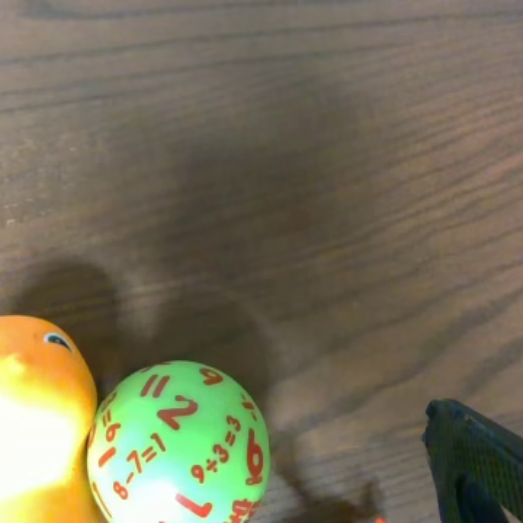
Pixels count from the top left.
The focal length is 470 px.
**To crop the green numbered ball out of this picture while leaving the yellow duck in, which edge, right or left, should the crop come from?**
right

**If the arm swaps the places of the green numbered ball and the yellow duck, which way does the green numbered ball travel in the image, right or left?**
left

